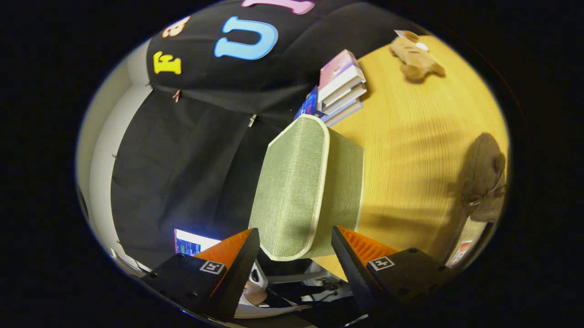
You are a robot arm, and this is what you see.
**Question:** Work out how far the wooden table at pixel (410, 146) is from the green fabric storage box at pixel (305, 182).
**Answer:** 21.4 cm.

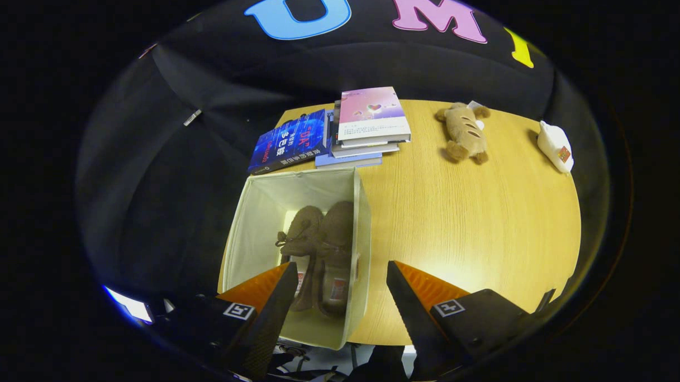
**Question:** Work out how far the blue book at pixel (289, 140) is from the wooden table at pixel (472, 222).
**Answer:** 52.3 cm.

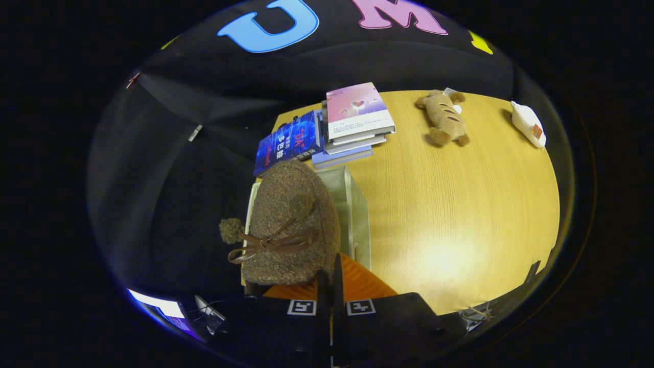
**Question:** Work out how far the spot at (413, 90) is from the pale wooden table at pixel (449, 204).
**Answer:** 50.8 cm.

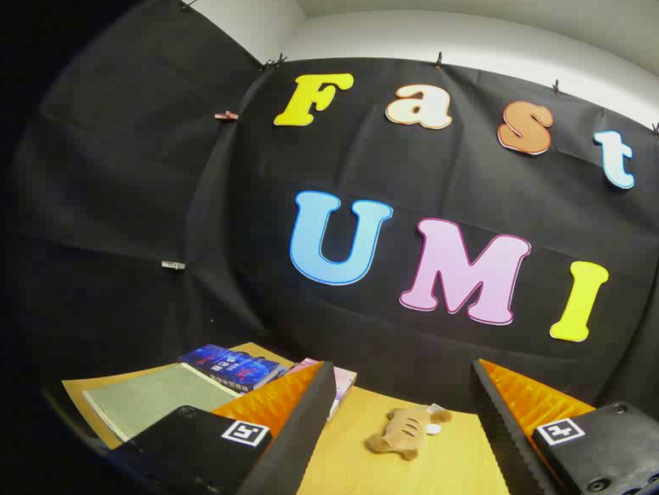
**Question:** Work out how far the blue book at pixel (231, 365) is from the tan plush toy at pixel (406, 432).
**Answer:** 48.8 cm.

